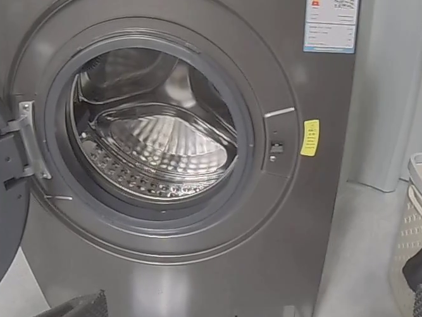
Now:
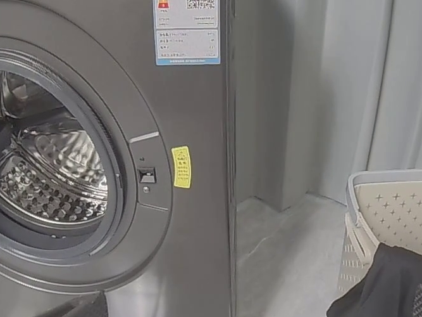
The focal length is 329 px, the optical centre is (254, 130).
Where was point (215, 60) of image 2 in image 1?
[350, 50]
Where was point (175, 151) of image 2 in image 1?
[307, 124]
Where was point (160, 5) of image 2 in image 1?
[312, 3]
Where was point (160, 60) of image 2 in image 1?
[307, 47]
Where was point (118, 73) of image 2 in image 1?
[267, 56]
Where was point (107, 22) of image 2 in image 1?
[265, 13]
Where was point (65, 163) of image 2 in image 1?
[144, 146]
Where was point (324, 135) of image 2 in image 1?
[367, 126]
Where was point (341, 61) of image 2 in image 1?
[385, 59]
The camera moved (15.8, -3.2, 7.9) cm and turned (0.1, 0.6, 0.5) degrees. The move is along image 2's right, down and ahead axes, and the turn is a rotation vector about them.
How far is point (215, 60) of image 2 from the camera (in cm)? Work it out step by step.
In image 1: (350, 50)
Lens distortion: small
Corrected for the turn = (350, 50) rotated by (-0.1, -0.6, -0.5) degrees = (346, 50)
Shift in x = 346 − 215 = 131 px
Pixels from centre = 346 − 254 = 92 px
Depth = (focal length × move right − pixels from centre × move ahead) / shift = (329 × 15.8 − 92 × 7.9) / 131 = (5198.2 − 726.8) / 131 = 4471.4 / 131 = 34.1 cm
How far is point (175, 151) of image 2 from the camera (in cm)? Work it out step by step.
In image 1: (307, 124)
Lens distortion: small
Corrected for the turn = (307, 124) rotated by (-0.1, -0.6, -0.5) degrees = (303, 124)
Shift in x = 303 − 175 = 128 px
Pixels from centre = 303 − 254 = 49 px
Depth = (focal length × move right − pixels from centre × move ahead) / shift = (329 × 15.8 − 49 × 7.9) / 128 = (5198.2 − 387.1) / 128 = 4811.1 / 128 = 37.6 cm
